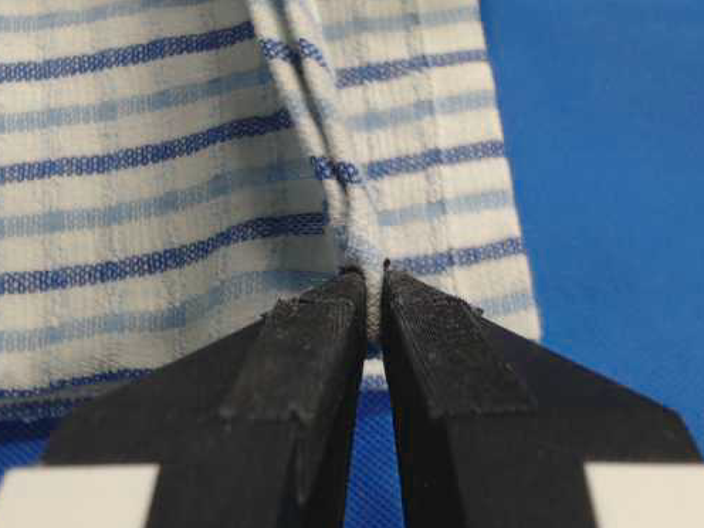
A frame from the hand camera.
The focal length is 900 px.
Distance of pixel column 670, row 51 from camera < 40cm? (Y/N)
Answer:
Y.
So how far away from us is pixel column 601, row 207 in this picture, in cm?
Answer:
Approximately 21.4cm.
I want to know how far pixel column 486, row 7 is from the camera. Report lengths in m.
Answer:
Its depth is about 0.233m.
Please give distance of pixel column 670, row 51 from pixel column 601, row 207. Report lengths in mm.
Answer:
About 50mm, straight-line.
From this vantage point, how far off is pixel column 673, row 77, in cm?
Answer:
Somewhere near 22.9cm.
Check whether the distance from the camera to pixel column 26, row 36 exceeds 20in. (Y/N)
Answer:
N.
